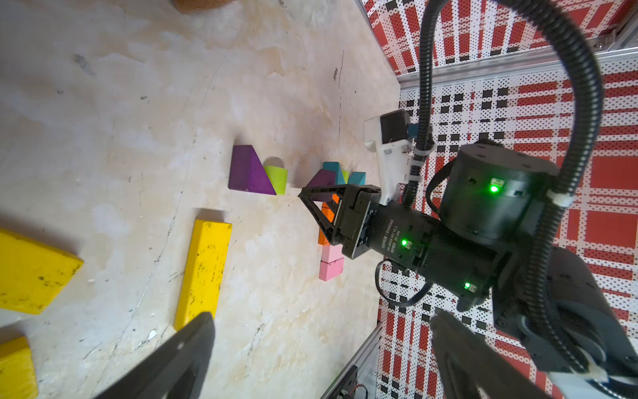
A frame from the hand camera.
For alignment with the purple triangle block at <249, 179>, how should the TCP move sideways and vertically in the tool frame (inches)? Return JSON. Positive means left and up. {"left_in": 2.7, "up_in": 0.2}
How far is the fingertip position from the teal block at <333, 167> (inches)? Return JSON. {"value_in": 10.9}
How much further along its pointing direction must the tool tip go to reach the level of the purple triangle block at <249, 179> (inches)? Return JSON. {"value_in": 5.3}
